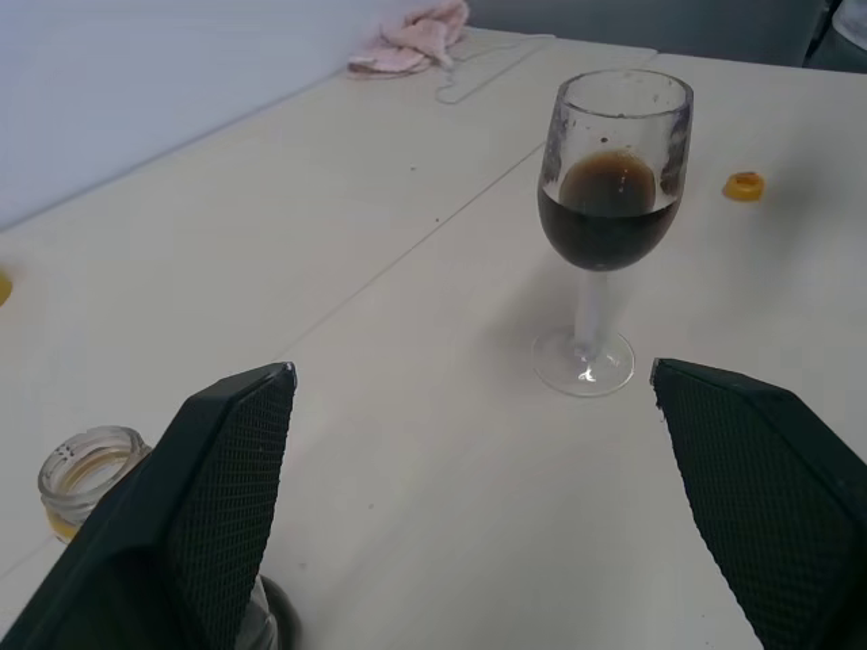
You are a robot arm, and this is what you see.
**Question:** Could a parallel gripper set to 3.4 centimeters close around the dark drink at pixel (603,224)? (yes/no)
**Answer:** No

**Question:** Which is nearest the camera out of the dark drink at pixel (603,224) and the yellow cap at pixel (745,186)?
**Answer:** The dark drink is nearer.

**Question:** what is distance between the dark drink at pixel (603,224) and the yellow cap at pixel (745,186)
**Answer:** Just about 29.9 centimeters.

